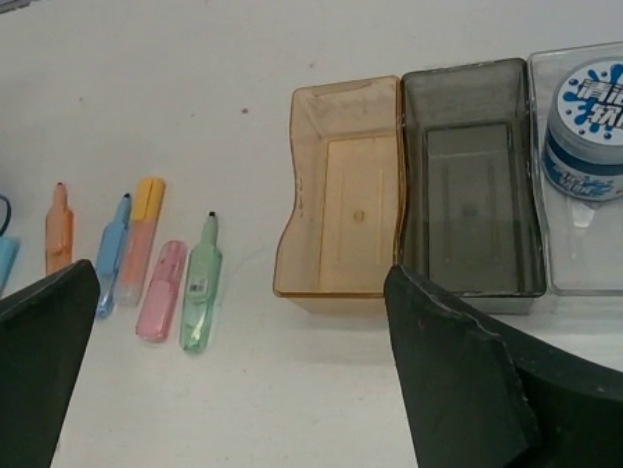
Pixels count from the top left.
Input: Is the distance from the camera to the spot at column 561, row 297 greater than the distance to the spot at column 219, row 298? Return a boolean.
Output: False
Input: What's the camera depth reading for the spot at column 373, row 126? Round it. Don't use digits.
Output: Forty-four centimetres
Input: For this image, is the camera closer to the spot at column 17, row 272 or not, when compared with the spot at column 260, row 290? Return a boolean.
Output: False
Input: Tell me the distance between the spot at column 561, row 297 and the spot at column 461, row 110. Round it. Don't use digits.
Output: Sixteen centimetres
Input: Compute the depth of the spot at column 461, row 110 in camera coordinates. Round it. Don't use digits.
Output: Forty-one centimetres
